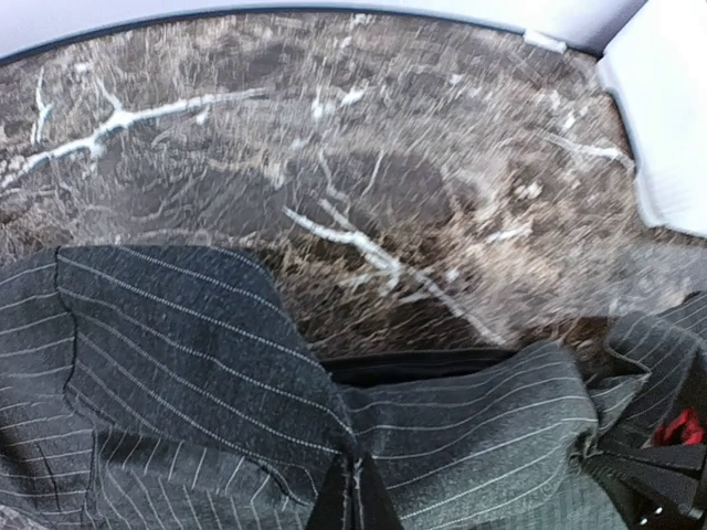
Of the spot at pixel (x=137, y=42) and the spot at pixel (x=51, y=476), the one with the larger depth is the spot at pixel (x=137, y=42).
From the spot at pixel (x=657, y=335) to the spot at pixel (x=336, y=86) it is 29.6 cm.
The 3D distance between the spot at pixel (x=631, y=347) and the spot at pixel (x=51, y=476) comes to 40.1 cm.
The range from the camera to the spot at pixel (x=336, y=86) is 24.9 cm.
